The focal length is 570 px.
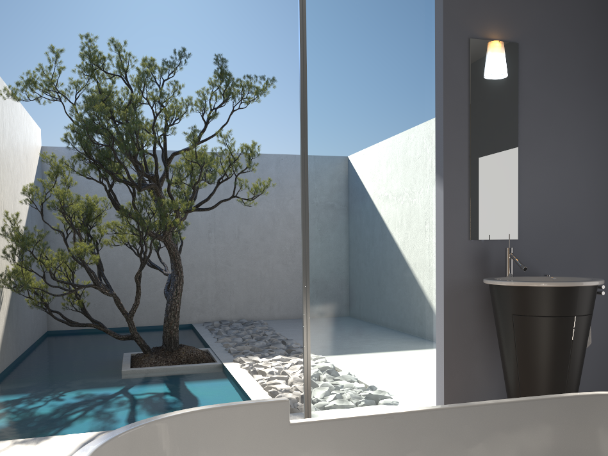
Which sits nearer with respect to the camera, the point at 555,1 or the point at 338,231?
the point at 338,231

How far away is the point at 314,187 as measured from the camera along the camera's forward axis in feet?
11.4

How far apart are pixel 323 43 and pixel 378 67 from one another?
0.38 meters

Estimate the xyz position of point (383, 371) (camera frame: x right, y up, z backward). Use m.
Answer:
(0.51, -0.92, -3.57)

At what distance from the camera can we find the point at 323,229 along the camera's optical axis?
3494 mm

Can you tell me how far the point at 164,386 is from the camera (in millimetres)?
4998

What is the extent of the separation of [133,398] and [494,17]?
12.8ft

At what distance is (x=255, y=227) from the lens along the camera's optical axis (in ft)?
30.7

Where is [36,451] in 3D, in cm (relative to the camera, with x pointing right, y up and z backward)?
(-157, -131, -323)

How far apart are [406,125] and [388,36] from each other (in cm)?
56

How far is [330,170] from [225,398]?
2193mm

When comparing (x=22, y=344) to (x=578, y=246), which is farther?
(x=22, y=344)

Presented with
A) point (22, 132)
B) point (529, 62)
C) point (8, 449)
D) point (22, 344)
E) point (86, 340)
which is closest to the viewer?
point (8, 449)

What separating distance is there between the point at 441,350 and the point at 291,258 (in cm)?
600

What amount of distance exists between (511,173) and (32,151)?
6.41 meters

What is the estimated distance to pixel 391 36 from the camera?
367 centimetres

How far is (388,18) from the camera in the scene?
367 centimetres

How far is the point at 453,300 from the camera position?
142 inches

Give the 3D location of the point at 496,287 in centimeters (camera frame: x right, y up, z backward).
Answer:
(111, -34, -324)

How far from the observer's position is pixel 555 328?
3049mm

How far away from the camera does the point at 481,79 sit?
370 centimetres

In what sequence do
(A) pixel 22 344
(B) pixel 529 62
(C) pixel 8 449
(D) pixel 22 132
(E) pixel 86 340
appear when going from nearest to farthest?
1. (C) pixel 8 449
2. (B) pixel 529 62
3. (A) pixel 22 344
4. (D) pixel 22 132
5. (E) pixel 86 340
